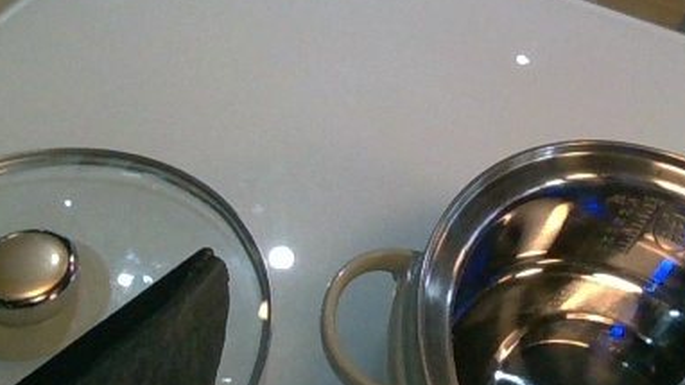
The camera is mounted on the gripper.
For the pot at (635, 369), what's the left/right correction for the gripper (inches)? Answer: right 3.7
Determine, in the wrist camera frame, whether the TCP must shift up or down to point straight at the pot at (635, 369). Answer: down
From the fingertips, how far forward (along the gripper axis) is the pot at (635, 369) (inches)? Answer: 7.9
